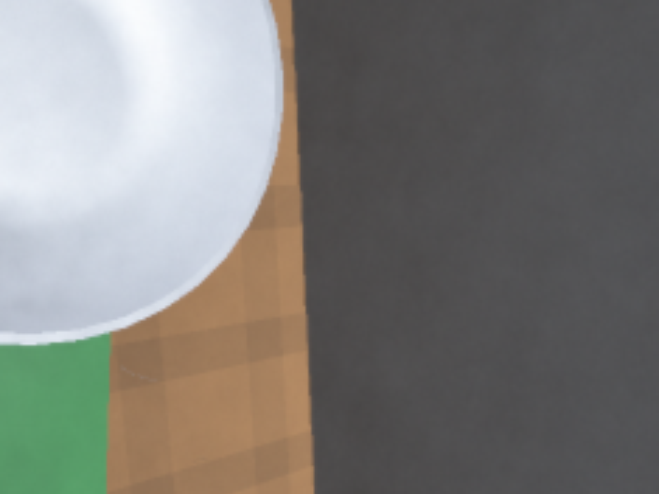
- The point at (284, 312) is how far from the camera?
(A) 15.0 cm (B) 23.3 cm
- (B)
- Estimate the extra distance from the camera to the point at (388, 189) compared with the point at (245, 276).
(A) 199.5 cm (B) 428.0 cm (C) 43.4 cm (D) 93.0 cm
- (C)
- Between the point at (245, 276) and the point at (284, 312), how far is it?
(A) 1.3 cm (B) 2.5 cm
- (B)
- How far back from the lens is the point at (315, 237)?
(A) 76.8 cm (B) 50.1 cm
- (A)
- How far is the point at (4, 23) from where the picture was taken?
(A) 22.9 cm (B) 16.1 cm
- (B)
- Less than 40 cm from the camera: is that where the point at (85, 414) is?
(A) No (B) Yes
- (B)
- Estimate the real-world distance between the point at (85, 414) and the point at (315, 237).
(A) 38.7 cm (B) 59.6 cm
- (B)
